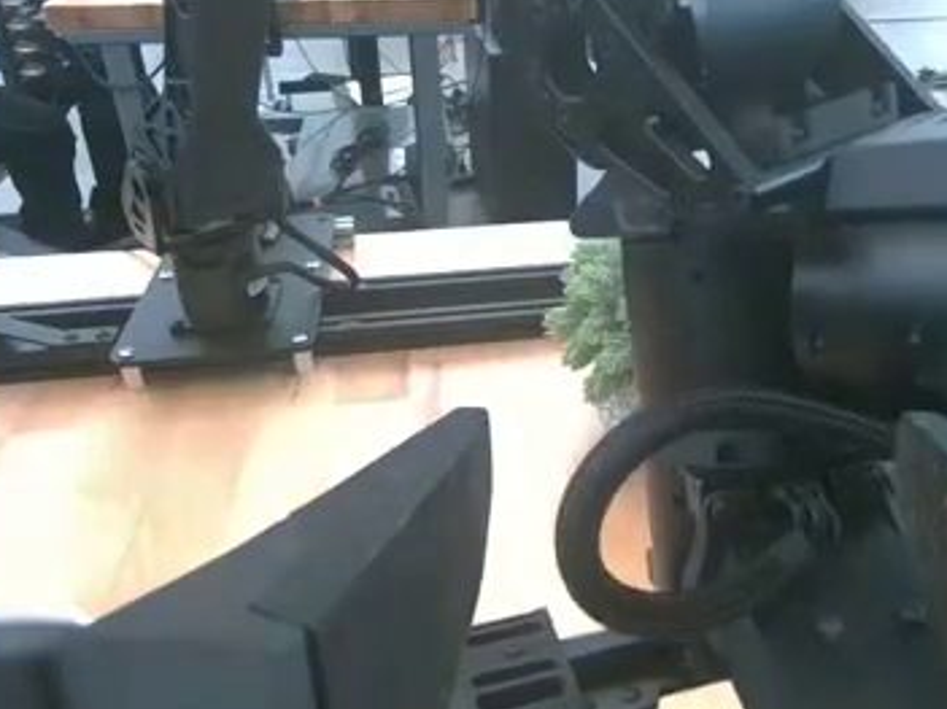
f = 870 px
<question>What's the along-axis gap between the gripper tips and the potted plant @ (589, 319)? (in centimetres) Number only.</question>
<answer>33.8</answer>
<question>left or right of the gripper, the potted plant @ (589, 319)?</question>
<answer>left</answer>
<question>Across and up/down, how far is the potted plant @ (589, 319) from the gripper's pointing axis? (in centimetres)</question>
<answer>left 2.1; down 10.4</answer>
